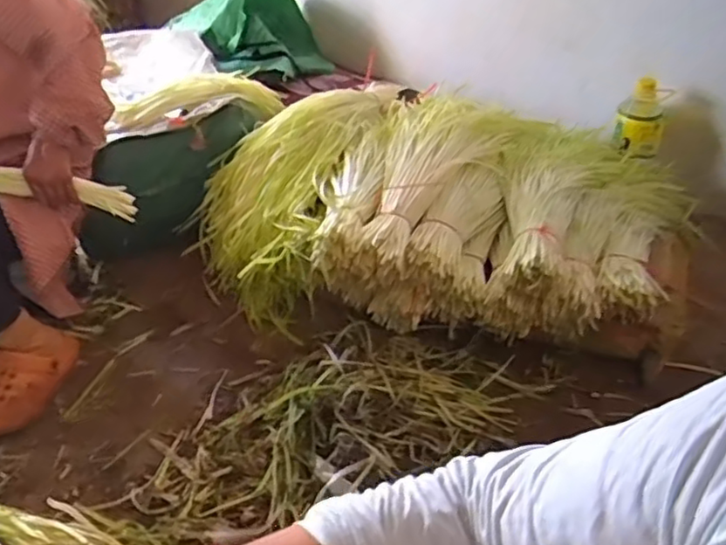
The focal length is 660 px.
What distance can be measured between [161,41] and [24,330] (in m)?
0.905

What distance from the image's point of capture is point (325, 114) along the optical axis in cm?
130.5

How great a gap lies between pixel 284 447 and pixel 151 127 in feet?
2.254

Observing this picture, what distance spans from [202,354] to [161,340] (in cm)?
9.2

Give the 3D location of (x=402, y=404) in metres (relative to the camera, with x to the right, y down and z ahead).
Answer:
(0.063, 0.210, 1.053)

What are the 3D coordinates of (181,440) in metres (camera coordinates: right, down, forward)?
(-0.287, 0.265, 1.043)

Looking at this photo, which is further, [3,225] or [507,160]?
[507,160]

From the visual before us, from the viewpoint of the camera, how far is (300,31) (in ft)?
7.173

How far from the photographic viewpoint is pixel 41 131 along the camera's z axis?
102.9 centimetres

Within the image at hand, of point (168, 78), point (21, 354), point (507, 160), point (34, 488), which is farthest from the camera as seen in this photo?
point (168, 78)

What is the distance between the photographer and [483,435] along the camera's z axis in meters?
1.018

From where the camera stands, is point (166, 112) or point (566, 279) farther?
point (166, 112)

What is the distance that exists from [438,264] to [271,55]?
113.9cm

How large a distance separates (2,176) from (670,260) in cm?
114.9

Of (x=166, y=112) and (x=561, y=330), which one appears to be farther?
(x=166, y=112)

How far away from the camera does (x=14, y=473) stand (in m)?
1.008

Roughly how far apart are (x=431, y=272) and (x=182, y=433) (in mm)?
477

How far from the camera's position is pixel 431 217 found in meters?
1.150

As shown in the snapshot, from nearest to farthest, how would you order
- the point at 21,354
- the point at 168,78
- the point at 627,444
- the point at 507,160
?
the point at 627,444 → the point at 21,354 → the point at 507,160 → the point at 168,78

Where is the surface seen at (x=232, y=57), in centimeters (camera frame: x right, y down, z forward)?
(-37.8, -62.4, 192.0)

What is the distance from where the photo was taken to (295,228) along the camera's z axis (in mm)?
1128

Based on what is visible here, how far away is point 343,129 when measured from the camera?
4.315 ft

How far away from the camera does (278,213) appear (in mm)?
1167
